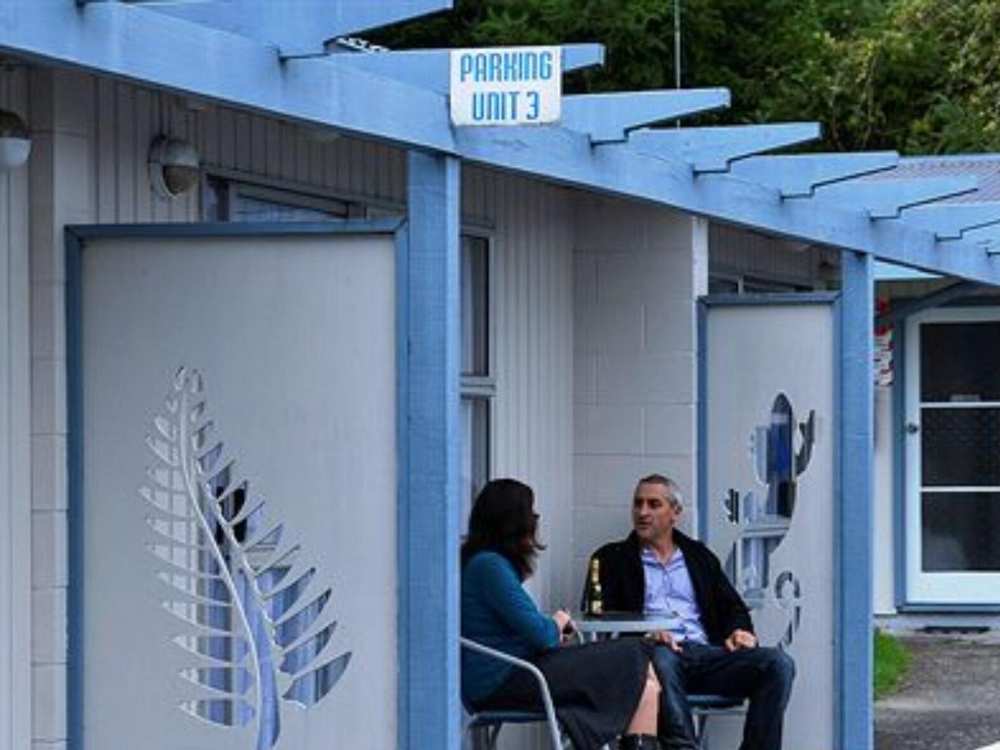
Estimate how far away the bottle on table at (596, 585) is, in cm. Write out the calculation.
Edges: (595, 556), (595, 615)
True size ≈ 23.0 cm
Size in the image = 615 - 556 = 59 px
Focal length ≈ 2830 px
Depth = focal length * true size / size in the image = 2830 * 23.0 / 59 = 1103.2 cm
